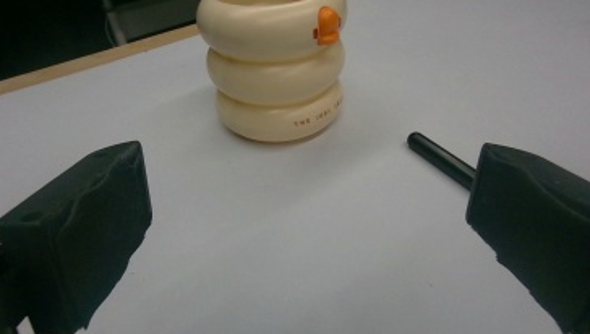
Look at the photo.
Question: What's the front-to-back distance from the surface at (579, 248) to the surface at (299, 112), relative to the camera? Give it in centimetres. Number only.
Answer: 18.7

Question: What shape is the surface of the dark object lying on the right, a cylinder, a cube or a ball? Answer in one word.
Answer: cylinder

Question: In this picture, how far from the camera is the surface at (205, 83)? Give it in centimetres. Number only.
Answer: 35.1

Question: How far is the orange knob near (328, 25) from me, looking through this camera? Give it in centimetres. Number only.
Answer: 21.7

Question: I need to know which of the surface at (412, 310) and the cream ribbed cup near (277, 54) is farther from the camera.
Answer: cream ribbed cup near (277, 54)

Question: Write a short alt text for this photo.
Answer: Two dark gripper fingers reach over a white tabletop with items resting on it.

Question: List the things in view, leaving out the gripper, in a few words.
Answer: cream ringed container, dark thin stick, white table

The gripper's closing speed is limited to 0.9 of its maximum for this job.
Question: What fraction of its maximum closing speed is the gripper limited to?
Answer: The gripper is limited to 0.9 of its maximum closing speed.

